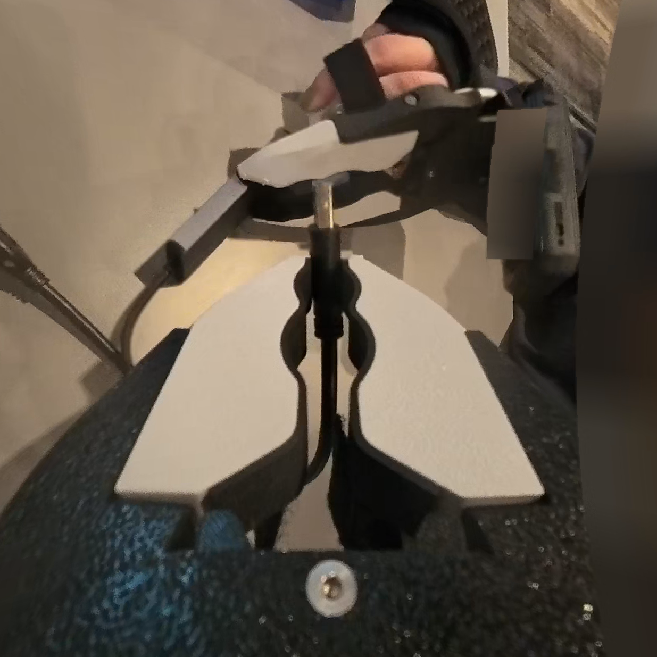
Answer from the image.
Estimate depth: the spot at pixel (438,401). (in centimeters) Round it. Depth: 8 cm.
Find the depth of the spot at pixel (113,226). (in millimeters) That's 214 mm.
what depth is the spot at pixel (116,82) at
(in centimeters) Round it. Estimated at 23 cm.
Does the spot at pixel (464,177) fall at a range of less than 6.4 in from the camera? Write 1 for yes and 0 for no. 0
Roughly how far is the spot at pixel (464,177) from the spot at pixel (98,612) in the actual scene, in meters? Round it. Somewhere around 0.25 m.
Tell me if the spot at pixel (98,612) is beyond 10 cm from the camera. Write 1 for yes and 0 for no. 0
